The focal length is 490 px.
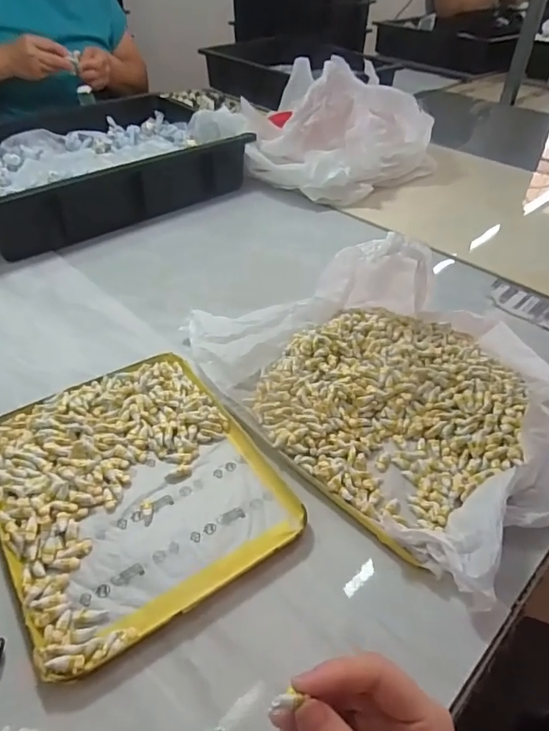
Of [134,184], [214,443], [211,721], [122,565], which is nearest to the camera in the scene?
[211,721]

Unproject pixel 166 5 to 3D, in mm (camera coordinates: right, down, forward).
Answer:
(-407, -1356, 1854)

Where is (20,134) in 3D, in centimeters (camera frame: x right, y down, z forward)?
(-43.1, -39.1, 83.2)

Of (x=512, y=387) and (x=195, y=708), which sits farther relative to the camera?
(x=512, y=387)

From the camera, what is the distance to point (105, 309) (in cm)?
59.7

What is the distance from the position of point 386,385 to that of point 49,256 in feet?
1.658

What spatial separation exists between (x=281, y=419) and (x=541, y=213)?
2.179 m

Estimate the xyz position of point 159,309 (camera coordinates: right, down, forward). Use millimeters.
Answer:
(-144, -70, 613)

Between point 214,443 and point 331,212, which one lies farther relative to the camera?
point 331,212

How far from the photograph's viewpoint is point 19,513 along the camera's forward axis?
0.368 m

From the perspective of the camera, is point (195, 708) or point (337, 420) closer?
point (195, 708)

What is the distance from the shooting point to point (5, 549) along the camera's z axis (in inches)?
13.79

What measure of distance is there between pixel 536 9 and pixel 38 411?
1.359 meters

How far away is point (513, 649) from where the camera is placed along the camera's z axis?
100.0 cm

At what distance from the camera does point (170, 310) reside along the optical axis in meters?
0.619

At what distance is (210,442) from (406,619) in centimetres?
21.0

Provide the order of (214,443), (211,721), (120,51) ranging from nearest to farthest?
(211,721), (214,443), (120,51)

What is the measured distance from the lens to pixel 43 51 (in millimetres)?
967

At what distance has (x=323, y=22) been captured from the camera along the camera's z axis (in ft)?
5.126

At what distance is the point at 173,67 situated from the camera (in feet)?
6.451

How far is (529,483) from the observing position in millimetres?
393

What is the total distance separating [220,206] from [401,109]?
392mm

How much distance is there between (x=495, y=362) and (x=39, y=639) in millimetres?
450
